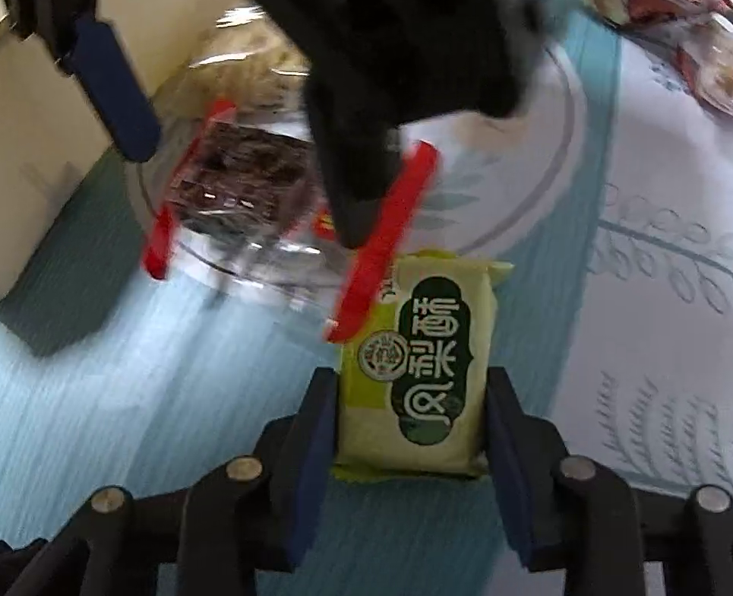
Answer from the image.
range offset point column 414, row 487 behind point column 432, row 41 ... 6.2 centimeters
spatial distance point column 441, row 306 to point column 432, row 41 ... 7.1 centimeters
point column 414, row 112 observed depth ... 7.8 centimeters
nearest pick (point column 441, row 306, point column 419, row 86) ... point column 419, row 86
depth of point column 607, row 112 ... 16.6 centimeters
range to point column 633, row 362 ... 12.8 centimeters
